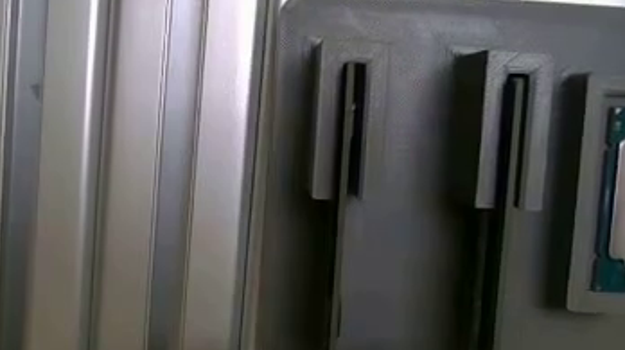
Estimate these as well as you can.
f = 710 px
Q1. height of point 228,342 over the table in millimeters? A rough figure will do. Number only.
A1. 0

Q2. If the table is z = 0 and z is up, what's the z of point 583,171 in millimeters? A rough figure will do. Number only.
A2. 19

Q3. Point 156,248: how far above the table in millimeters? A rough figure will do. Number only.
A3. 0

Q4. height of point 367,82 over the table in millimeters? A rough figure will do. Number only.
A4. 30

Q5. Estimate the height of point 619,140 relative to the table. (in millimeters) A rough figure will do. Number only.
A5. 20

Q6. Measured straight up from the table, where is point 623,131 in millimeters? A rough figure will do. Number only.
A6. 19

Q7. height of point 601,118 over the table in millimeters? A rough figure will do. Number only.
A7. 18

